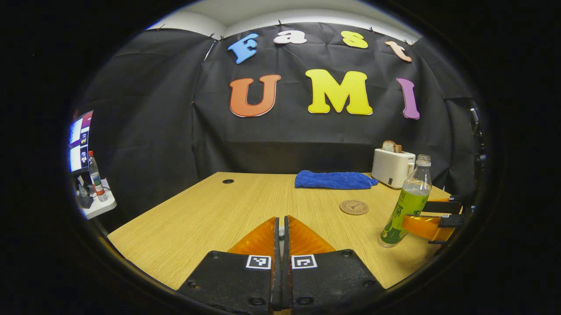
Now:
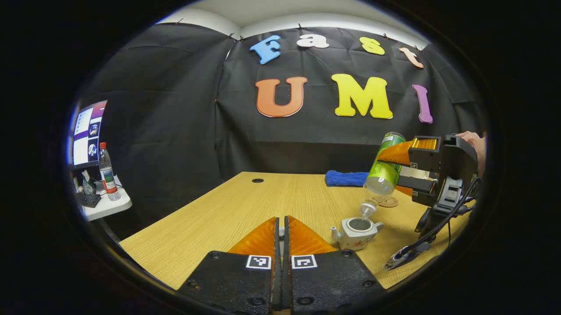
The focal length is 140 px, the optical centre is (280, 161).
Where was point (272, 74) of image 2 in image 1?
[246, 73]
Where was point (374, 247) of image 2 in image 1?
hidden
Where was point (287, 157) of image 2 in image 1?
[259, 157]
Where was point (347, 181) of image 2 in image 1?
[316, 182]
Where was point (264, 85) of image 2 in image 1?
[237, 85]
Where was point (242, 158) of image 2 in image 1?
[218, 158]
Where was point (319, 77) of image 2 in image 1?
[294, 73]
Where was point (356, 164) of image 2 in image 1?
[329, 164]
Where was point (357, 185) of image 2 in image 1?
[326, 187]
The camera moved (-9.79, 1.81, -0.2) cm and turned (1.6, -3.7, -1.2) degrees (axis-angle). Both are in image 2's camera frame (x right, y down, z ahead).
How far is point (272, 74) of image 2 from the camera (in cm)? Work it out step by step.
In image 1: (246, 73)
Lens distortion: too large to triangulate
Depth by eye ≈ 71.6 cm
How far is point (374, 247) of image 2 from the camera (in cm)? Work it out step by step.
In image 1: hidden, so can't triangulate
Depth by eye ≈ 16.0 cm
